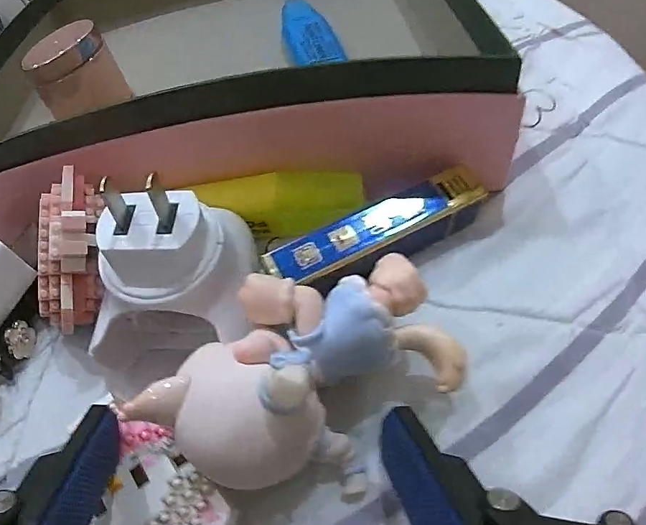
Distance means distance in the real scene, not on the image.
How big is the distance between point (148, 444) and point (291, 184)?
0.315 ft

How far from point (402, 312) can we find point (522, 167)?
0.100m

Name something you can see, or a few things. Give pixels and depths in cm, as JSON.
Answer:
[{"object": "block kitty", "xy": [155, 505], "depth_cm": 9.3}, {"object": "pig figurine", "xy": [248, 419], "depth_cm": 9.0}, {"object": "blue-dressed doll", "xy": [349, 340], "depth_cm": 10.7}]

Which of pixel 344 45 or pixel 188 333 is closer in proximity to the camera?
pixel 188 333

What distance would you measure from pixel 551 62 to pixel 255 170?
18.7 centimetres

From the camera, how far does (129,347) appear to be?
134 millimetres

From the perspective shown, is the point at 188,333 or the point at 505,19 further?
the point at 505,19

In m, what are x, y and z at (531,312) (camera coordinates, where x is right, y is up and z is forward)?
(0.070, -0.015, 0.136)

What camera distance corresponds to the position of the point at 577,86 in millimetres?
199

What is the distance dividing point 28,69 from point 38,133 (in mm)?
77

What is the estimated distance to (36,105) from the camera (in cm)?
24.8

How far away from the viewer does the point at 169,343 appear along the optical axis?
0.455 feet

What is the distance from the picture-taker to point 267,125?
13.9 centimetres

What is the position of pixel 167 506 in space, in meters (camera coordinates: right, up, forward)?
(-0.037, -0.061, 0.094)

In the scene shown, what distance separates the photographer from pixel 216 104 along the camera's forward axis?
0.436 feet

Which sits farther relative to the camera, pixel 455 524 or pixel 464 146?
pixel 464 146

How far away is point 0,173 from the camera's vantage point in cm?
14.2

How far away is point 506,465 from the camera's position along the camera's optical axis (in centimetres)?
11.0
